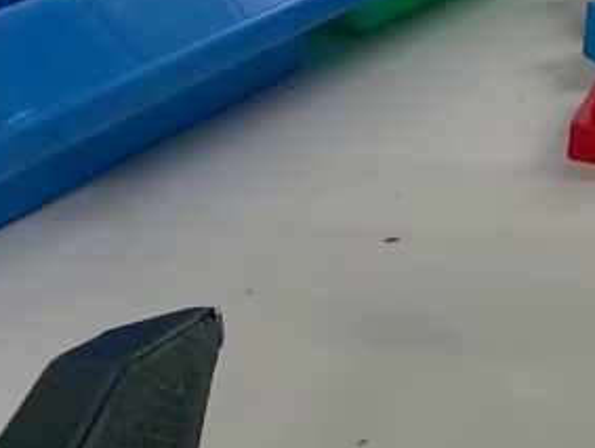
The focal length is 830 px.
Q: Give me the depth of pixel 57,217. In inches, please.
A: 8 in.
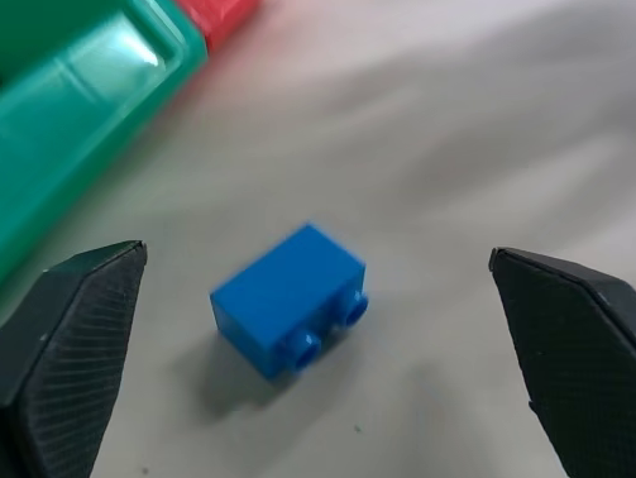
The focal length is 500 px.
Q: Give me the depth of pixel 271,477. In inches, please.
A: 4 in.
